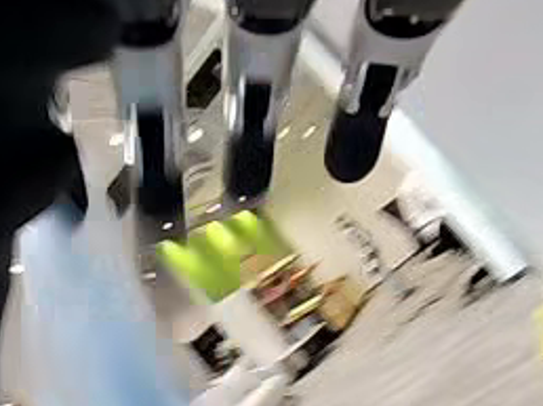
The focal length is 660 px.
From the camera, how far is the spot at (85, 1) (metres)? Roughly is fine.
Roughly 0.06 m.
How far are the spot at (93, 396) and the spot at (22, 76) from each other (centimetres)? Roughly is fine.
Roughly 18 cm.
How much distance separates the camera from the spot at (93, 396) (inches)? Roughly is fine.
Roughly 8 in.
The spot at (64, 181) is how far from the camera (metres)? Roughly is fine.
Roughly 0.06 m.
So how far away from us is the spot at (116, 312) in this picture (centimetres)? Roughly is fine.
Roughly 23 cm.
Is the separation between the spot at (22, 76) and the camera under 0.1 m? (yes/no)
Yes.
